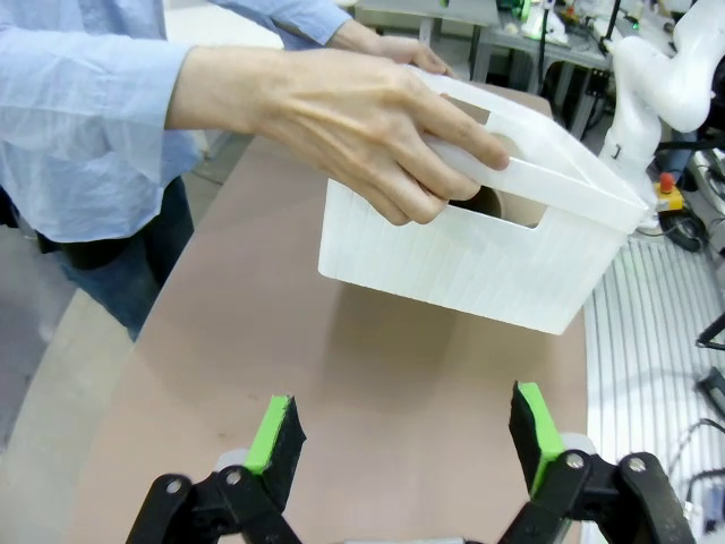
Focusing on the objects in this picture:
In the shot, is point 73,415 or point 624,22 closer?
point 73,415

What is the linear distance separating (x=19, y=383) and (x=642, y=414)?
7.447 ft

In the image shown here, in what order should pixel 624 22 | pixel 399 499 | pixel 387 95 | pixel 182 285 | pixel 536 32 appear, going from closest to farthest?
pixel 387 95, pixel 399 499, pixel 182 285, pixel 536 32, pixel 624 22

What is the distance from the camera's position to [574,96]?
6.418 ft

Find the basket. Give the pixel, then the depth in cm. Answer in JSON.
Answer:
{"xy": [476, 266], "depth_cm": 31.6}

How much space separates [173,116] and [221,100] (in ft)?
0.115

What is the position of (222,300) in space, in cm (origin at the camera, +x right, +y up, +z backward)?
(-19.3, -3.1, -54.4)

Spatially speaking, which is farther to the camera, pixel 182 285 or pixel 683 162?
pixel 683 162

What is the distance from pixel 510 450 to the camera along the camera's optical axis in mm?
425

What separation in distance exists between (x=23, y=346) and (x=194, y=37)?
1.637m

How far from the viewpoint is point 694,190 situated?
0.857 metres

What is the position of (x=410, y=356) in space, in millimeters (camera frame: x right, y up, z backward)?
(59, -96, -497)

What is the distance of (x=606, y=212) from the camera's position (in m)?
0.255

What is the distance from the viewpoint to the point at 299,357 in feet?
1.626

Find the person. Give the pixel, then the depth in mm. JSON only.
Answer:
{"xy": [341, 119], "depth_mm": 200}

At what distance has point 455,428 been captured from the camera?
1.454 feet

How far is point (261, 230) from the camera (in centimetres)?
61.8

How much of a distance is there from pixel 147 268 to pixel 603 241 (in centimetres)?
83.0

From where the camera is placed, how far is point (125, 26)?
1.261 feet
